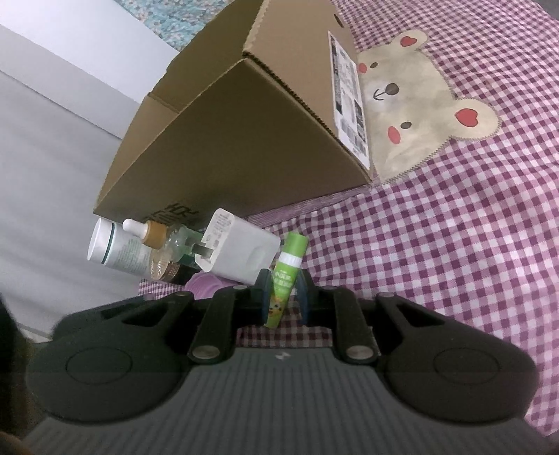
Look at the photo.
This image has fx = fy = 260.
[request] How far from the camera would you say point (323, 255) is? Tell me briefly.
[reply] Roughly 6.4 in.
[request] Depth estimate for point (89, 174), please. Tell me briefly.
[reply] It's about 38.0 in away.
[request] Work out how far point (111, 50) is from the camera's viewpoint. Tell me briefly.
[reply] Looks like 32.2 in.
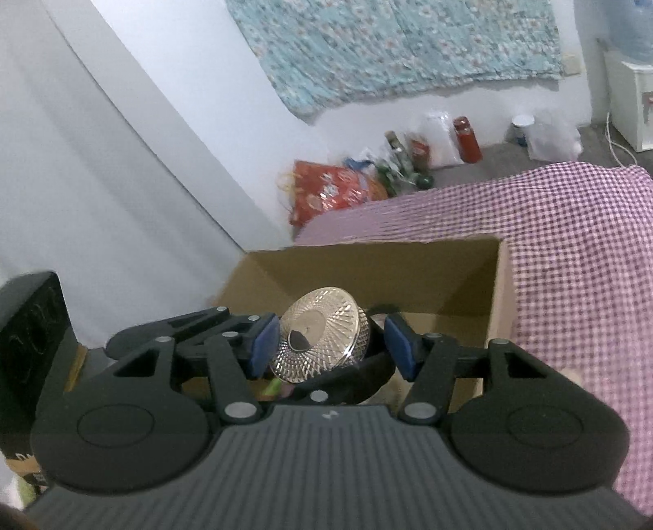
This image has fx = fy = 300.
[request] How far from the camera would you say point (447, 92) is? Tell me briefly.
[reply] Roughly 42.3 in.
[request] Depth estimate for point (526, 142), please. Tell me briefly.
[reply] It's about 41.5 in away.
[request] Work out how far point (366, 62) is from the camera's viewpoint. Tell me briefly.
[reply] Looks like 42.4 in.
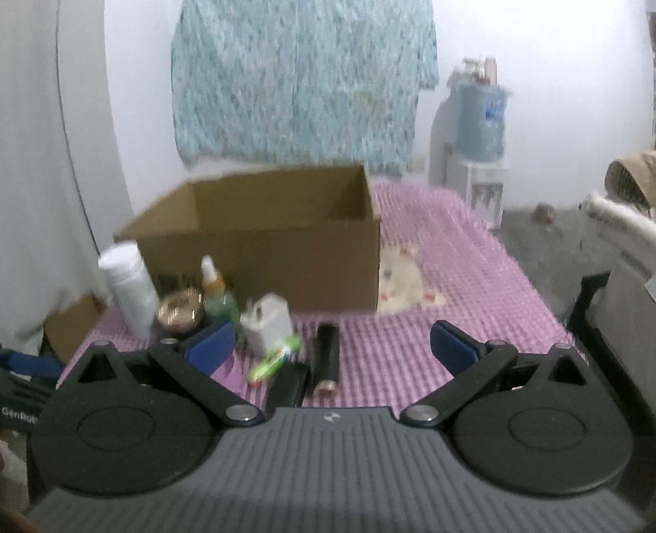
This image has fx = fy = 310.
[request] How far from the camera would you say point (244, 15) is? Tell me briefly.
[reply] Roughly 44.3 in.
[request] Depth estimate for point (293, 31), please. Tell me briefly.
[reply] It's about 46.8 in away.
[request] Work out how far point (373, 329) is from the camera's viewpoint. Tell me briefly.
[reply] Looks like 12.0 in.
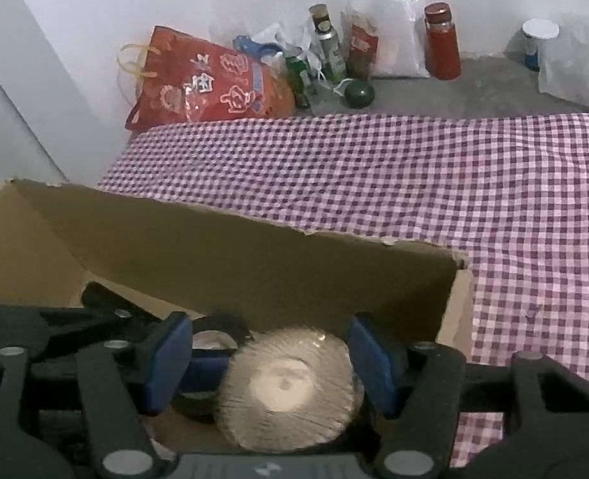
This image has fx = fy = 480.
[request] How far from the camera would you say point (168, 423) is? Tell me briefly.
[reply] Roughly 10.2 in.
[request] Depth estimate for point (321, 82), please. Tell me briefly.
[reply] It's about 52.0 in away.
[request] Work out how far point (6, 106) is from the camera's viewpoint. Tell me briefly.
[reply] Looks like 43.4 in.
